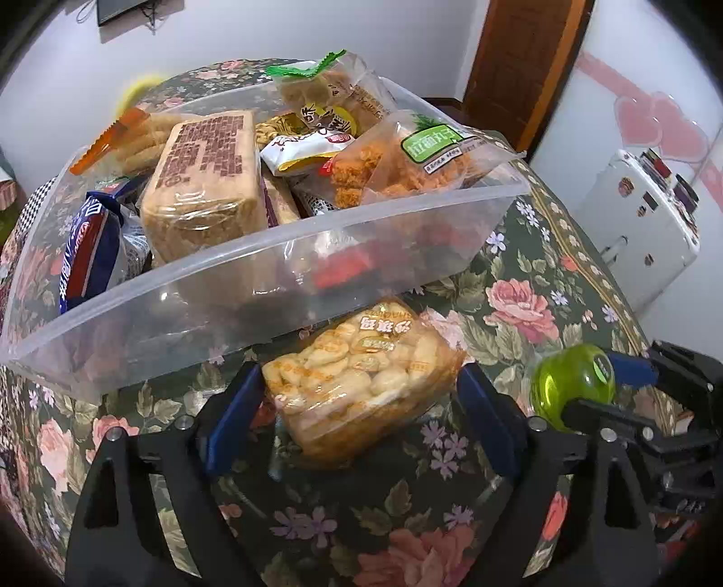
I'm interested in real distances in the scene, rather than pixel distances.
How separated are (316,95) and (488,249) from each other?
0.157m

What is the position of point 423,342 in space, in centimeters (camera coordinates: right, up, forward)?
(2.5, -2.1, 11.1)

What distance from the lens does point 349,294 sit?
0.428 ft

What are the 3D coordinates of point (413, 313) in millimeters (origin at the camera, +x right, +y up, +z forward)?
(23, -10, 124)

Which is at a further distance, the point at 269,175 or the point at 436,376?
the point at 269,175

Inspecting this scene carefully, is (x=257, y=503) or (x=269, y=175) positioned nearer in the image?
(x=257, y=503)

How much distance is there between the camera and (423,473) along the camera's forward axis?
4.12 inches

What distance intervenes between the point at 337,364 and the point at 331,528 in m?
0.077

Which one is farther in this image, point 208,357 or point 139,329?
point 208,357

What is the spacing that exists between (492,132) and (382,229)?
292 millimetres

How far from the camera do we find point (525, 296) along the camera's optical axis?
170 mm

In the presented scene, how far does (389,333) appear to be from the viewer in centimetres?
11.5

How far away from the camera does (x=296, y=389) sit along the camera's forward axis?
99 millimetres

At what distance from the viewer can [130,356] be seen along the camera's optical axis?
0.084 metres

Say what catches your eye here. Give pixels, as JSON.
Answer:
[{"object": "clear plastic bin", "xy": [253, 289]}, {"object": "white appliance", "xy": [641, 230]}]

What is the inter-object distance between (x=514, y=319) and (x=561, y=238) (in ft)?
0.404

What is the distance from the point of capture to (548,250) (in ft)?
0.653

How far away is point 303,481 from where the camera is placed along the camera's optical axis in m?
0.099
